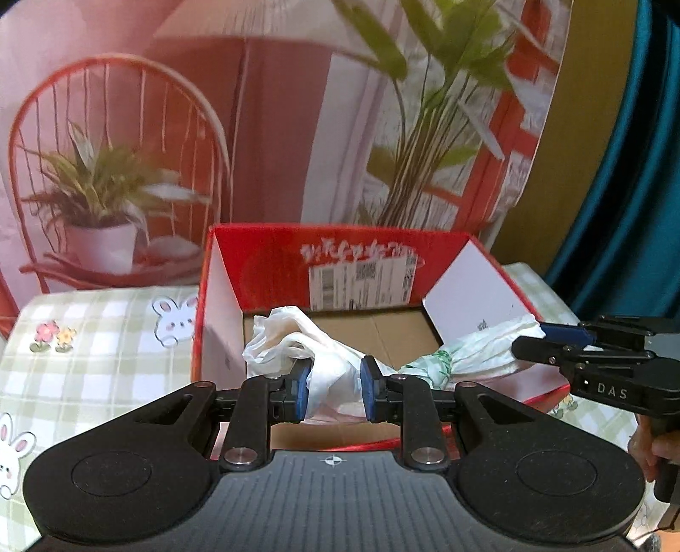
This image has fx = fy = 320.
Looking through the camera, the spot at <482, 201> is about 509 millimeters away.
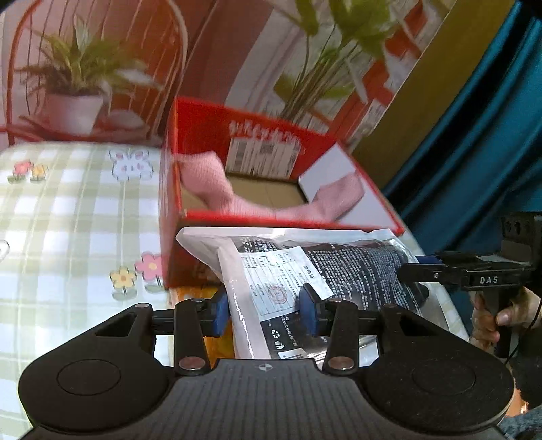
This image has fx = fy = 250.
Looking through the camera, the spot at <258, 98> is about 499 millimeters away.
